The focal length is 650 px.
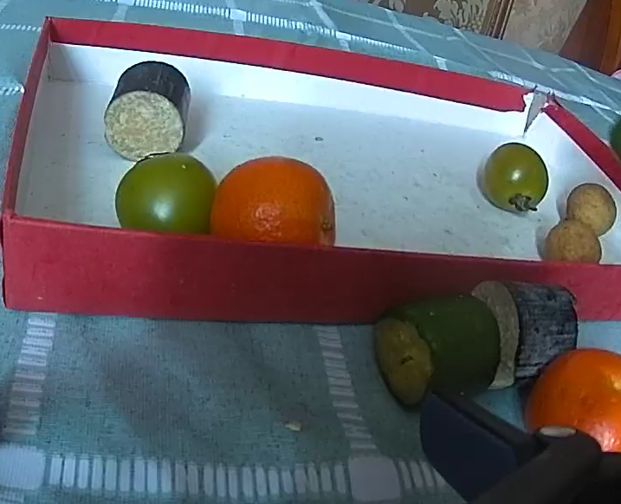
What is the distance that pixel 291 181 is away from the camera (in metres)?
0.194

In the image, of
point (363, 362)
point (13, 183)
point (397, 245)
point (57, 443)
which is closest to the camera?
point (57, 443)

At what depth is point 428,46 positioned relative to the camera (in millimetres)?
593

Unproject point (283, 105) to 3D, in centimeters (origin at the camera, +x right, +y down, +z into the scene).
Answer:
(-1.4, -8.0, 34.9)

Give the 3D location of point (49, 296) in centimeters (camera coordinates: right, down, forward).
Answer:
(-7.4, 1.3, 17.5)

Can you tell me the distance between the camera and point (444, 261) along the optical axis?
0.661 ft

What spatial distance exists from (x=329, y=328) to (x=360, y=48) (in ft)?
1.166

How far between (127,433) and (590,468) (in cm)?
11.1

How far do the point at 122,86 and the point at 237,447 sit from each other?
0.524 ft

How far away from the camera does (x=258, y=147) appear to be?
299 mm

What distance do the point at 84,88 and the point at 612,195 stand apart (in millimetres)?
301

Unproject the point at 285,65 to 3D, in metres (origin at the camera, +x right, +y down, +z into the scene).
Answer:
(-0.012, -0.103, 0.349)

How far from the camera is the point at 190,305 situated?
189mm

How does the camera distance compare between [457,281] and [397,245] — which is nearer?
[457,281]

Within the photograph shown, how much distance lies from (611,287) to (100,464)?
0.203 m

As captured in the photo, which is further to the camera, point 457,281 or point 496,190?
point 496,190

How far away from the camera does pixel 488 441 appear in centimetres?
11.3

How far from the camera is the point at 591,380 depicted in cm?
17.4

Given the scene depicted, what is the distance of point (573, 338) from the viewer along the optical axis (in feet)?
0.655

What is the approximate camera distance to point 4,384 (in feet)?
0.505

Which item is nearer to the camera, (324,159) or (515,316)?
(515,316)

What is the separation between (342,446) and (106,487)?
0.064m

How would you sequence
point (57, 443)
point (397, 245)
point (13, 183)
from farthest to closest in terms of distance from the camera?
point (397, 245) > point (13, 183) > point (57, 443)
